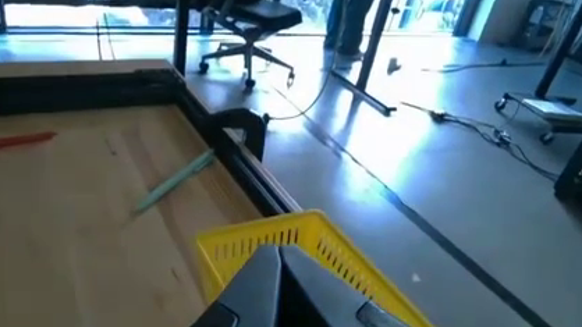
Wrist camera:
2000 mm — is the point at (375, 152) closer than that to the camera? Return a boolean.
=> False
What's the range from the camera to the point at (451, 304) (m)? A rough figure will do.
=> 1.66 m
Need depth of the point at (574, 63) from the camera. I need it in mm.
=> 4794 mm
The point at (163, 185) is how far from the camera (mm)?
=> 446 mm
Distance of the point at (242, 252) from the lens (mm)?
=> 336 mm
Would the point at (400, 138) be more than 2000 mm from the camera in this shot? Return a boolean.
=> True
